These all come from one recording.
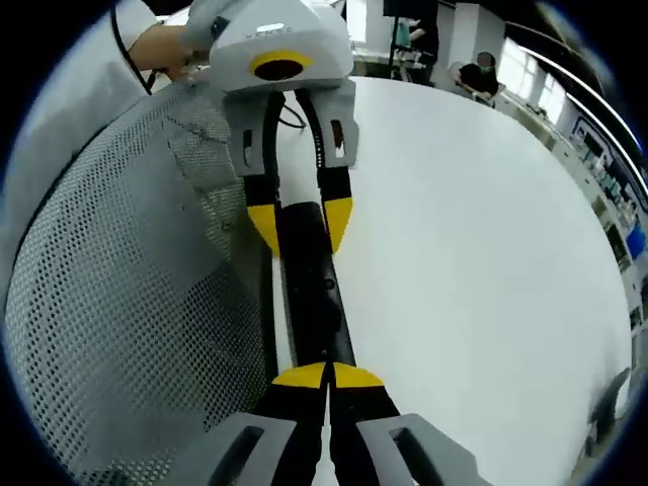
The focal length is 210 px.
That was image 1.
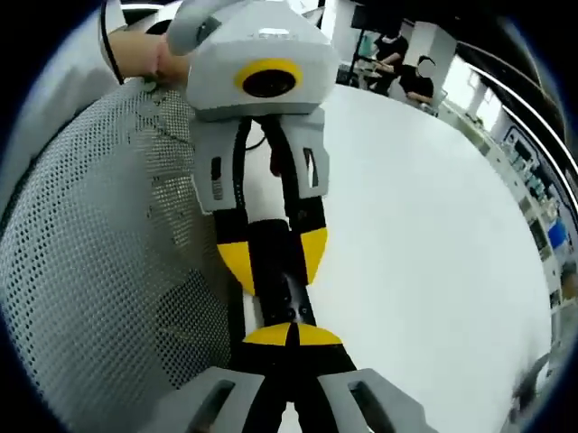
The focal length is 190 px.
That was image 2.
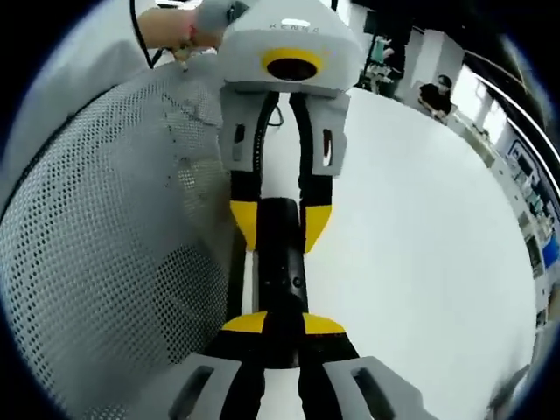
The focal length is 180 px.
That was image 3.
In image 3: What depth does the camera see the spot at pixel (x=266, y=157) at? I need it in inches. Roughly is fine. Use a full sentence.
The z-distance from the camera to the spot at pixel (x=266, y=157) is 9 inches.
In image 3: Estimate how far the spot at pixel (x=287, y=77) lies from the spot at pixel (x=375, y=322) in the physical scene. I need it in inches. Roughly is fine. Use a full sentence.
The Euclidean distance from the spot at pixel (x=375, y=322) to the spot at pixel (x=287, y=77) measures 8 inches.
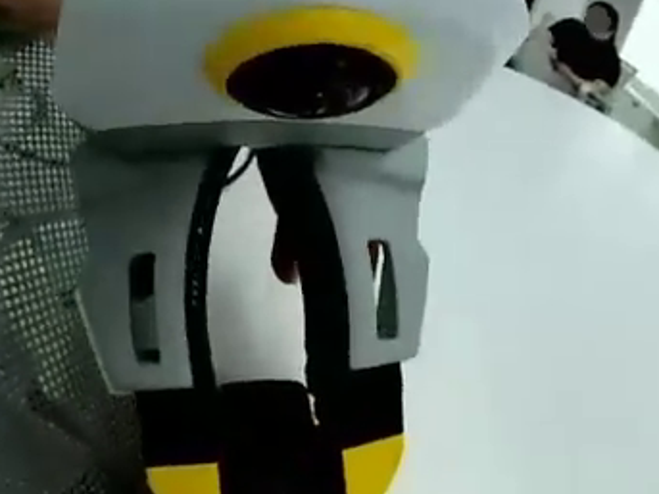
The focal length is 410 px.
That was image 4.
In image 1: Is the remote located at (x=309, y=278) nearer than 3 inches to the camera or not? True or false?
false
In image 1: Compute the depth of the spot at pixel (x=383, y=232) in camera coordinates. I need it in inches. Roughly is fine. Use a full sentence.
The spot at pixel (x=383, y=232) has a depth from the camera of 8 inches.
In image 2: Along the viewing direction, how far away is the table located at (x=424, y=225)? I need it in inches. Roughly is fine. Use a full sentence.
The table located at (x=424, y=225) has a depth from the camera of 8 inches.
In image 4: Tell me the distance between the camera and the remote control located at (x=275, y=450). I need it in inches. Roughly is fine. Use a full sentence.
Along the camera's viewing axis, the remote control located at (x=275, y=450) is 5 inches out.
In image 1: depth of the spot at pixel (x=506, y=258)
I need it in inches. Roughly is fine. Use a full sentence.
From where the picture was taken, the spot at pixel (x=506, y=258) is about 7 inches away.
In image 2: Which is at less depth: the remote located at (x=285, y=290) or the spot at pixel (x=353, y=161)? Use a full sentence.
Comparing the remote located at (x=285, y=290) with the spot at pixel (x=353, y=161), the nearer to the camera is the remote located at (x=285, y=290).
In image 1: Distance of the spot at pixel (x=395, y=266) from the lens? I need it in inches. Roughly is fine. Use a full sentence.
The spot at pixel (x=395, y=266) sits 7 inches from the camera.
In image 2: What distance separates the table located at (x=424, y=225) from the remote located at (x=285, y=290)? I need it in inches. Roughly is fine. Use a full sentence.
The distance from the table located at (x=424, y=225) to the remote located at (x=285, y=290) is 8 inches.
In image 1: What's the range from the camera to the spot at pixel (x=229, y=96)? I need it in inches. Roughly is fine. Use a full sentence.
Along the camera's viewing axis, the spot at pixel (x=229, y=96) is 4 inches out.
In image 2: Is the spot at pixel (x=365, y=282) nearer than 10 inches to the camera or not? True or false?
true
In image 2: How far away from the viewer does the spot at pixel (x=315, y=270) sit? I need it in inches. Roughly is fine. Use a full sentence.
The range from the camera to the spot at pixel (x=315, y=270) is 6 inches.
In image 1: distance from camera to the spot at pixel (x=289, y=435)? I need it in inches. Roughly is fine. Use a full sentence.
The spot at pixel (x=289, y=435) lies at roughly 2 inches from the camera.
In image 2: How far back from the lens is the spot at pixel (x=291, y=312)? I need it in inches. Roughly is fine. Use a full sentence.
Looking through the camera, the spot at pixel (x=291, y=312) is about 5 inches away.
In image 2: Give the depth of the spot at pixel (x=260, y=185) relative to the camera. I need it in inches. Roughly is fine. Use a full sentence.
From the lens, the spot at pixel (x=260, y=185) is about 9 inches away.
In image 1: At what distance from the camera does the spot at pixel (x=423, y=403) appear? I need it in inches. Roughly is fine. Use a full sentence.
Relative to the camera, the spot at pixel (x=423, y=403) sits at a depth of 5 inches.
